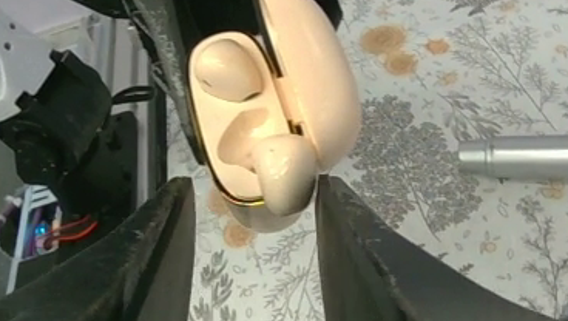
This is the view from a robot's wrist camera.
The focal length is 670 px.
[request] When you look at this picture and think about how far things are from the camera, which would you say is nearer, pixel (497, 20) or pixel (283, 144)?
1) pixel (283, 144) 2) pixel (497, 20)
[reply] 1)
[request] Would you say pixel (466, 148) sits under 1 m away from the camera?
1) Yes 2) No
[reply] 1)
[request] Is it pixel (62, 193) or pixel (232, 73) that's farther from the camera?
1) pixel (232, 73) 2) pixel (62, 193)
[reply] 2)
[request] What is the distance between pixel (497, 20) and pixel (62, 193), measured point to point?
1) 0.426 m 2) 0.786 m
[reply] 1)
[request] Camera-to-pixel (562, 111) range?
1) 0.356 m 2) 0.233 m 3) 0.542 m 4) 0.153 m
[reply] 3)
[request] How far does pixel (445, 54) lie from the point of view of this shot?
1) 0.283 m 2) 0.129 m 3) 0.618 m 4) 1.351 m
[reply] 3)
